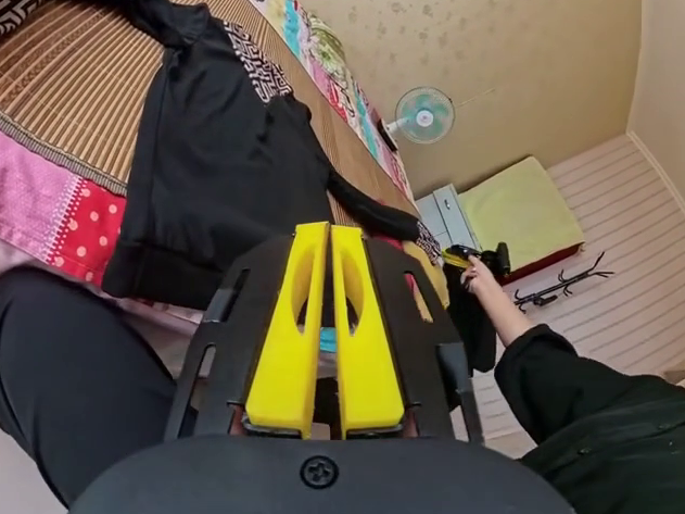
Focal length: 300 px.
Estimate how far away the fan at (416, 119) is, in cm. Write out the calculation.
Physical size ≈ 35.5 cm
Endpoints: (398, 102), (437, 140)
Size in the image = √((437 − 398)² + (140 − 102)²) = 54 px
Depth = focal length × physical size ÷ size in the image = 300 × 35.5 ÷ 54 = 197.2 cm
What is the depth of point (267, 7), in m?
0.976
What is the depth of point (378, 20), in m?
1.591
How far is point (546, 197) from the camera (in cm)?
239.4
